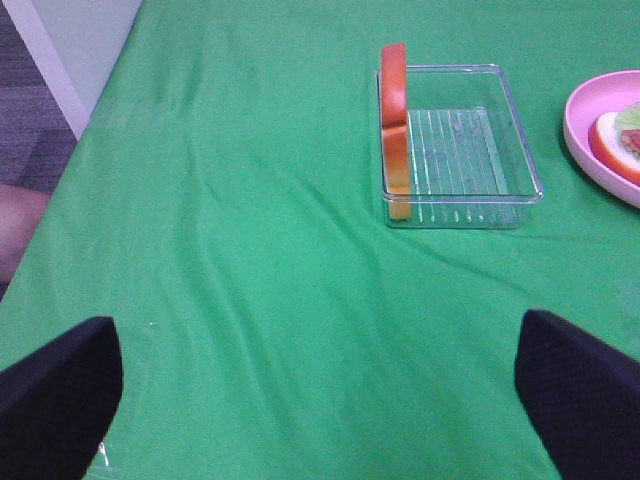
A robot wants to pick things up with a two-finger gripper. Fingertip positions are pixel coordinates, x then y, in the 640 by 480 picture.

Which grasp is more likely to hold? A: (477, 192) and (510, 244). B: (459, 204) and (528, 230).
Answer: A

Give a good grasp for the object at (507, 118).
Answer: [[487, 145], [533, 148]]

